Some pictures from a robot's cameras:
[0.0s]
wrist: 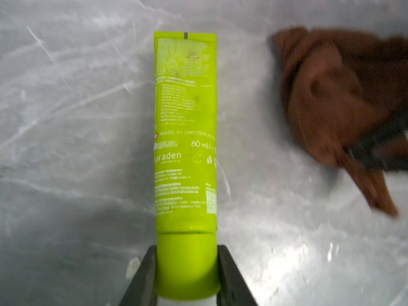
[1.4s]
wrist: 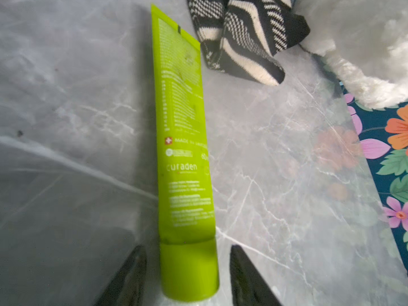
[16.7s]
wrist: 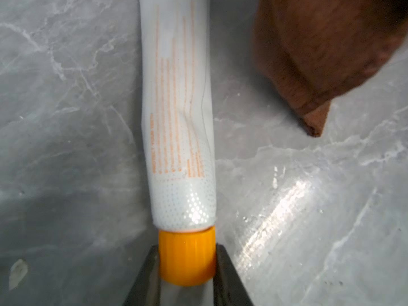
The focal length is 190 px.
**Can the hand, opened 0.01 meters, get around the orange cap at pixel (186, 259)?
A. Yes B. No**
B

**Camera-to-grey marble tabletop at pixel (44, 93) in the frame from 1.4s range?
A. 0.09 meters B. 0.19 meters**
A

